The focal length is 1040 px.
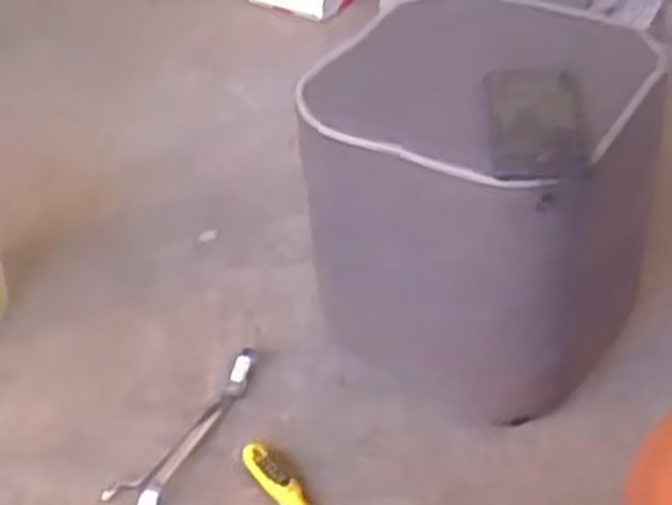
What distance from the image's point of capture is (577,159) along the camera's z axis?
0.85 metres

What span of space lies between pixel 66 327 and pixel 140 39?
0.71 metres

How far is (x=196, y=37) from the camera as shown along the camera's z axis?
5.721 feet

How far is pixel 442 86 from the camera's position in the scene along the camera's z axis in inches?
36.70

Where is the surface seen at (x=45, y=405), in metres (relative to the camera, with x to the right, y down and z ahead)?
(-0.315, 0.165, 1.115)

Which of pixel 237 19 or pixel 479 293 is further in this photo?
pixel 237 19

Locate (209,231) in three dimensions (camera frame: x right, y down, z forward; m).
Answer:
(-0.160, -0.026, 1.304)

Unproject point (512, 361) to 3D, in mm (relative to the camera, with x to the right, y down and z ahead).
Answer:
(169, 104, 1002)

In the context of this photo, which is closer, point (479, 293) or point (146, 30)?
point (479, 293)

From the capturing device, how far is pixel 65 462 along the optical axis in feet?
3.45

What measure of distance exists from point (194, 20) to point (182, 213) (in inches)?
23.12

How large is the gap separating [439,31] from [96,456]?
0.55 metres

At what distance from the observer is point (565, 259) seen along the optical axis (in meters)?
0.92

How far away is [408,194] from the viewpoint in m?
0.90

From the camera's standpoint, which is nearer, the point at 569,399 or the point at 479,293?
the point at 479,293

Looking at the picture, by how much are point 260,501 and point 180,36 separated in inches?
38.06

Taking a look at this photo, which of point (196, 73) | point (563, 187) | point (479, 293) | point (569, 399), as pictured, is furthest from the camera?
point (196, 73)

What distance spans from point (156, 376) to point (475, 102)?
0.47 meters

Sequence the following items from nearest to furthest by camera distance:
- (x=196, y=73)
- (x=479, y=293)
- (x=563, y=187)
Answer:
1. (x=563, y=187)
2. (x=479, y=293)
3. (x=196, y=73)

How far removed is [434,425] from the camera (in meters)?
1.06

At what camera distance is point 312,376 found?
1.14 metres

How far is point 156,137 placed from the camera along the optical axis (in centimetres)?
140.7

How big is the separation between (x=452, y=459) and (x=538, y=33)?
1.384ft
